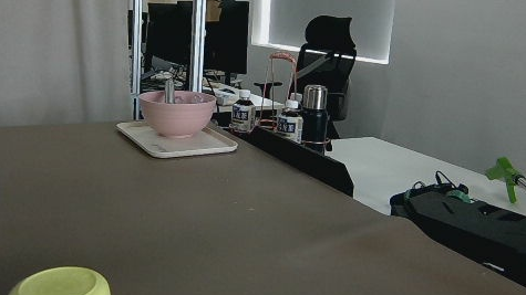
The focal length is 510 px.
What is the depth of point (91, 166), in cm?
103.5
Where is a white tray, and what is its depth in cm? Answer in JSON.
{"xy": [209, 141], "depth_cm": 125.5}
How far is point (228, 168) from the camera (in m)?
1.065
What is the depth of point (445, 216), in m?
0.815
